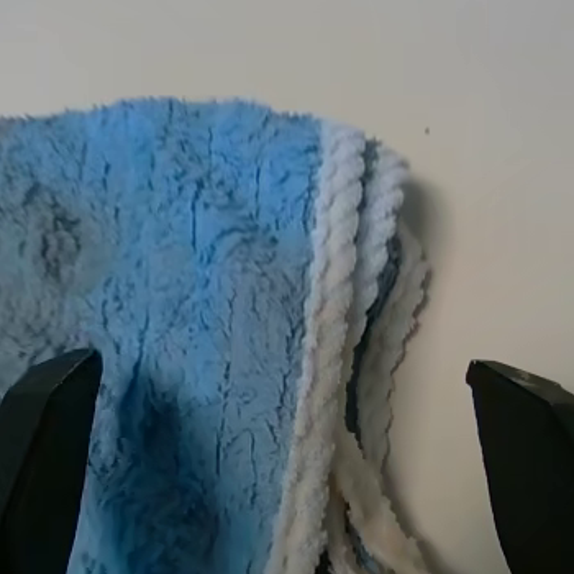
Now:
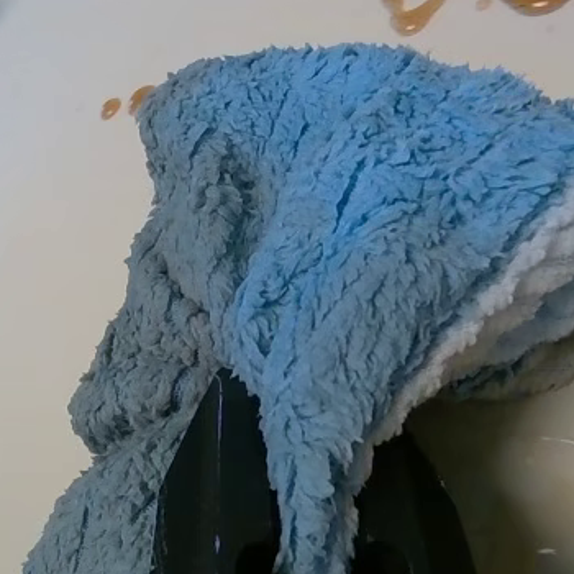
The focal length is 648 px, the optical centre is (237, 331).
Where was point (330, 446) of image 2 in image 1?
moved
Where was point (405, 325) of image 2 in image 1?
moved
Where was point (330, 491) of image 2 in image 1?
moved
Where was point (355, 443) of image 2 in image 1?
moved
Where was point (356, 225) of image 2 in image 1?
moved
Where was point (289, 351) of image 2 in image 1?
moved
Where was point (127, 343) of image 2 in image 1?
moved
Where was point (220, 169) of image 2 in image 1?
moved
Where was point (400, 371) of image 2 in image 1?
on the gripper
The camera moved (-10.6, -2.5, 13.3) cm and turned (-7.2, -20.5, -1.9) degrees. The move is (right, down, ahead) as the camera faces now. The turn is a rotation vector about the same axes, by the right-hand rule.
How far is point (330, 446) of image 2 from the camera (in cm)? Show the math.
Match in image 1: it moved, so can't triangulate
Estimated depth ≈ 8.0 cm
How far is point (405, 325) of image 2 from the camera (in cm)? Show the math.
Match in image 1: it moved, so can't triangulate
Estimated depth ≈ 8.6 cm
